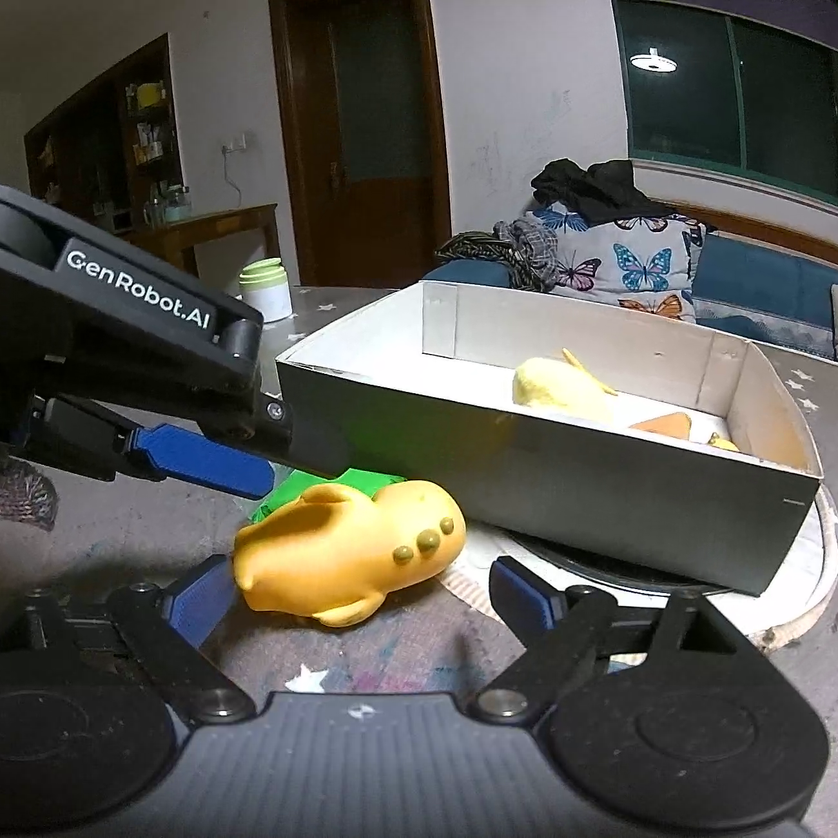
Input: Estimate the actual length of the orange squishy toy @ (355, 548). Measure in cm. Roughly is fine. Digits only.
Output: 9
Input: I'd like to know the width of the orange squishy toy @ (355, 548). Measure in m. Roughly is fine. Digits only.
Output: 0.05
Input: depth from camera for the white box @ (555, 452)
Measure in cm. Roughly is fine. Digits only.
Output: 19
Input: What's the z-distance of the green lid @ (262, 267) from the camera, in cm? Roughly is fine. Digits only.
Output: 57
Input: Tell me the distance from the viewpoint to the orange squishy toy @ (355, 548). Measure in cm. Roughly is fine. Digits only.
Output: 17
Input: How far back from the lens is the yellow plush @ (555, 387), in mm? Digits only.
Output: 232
